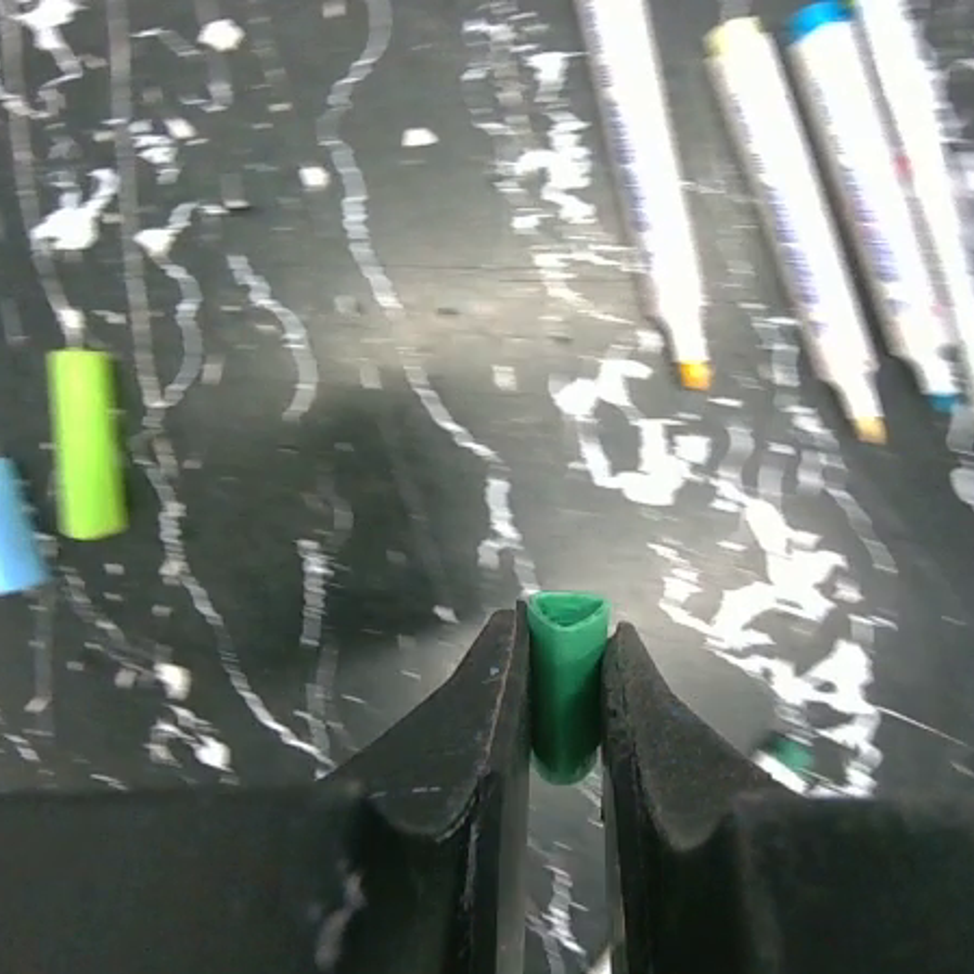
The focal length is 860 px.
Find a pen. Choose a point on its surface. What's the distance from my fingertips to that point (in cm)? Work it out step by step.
Where the fingertips would meet: pixel (568, 634), depth ≈ 14.9 cm
Pen: pixel (747, 70), depth ≈ 21.0 cm
Forward = object depth − fingertip depth = 21.0 − 14.9 = 6.1 cm
Right of the fingertips ≈ 4.4 cm
Down from the fingertips ≈ -13.2 cm
Total distance = √(forward² + right² + down²) = √(6.1² + 4.4² + (-13.2)²) = 15.2 cm
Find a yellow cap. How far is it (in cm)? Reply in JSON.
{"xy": [870, 432], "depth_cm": 23.3}
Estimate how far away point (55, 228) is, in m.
0.19
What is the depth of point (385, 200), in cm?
20.5
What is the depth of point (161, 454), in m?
0.20
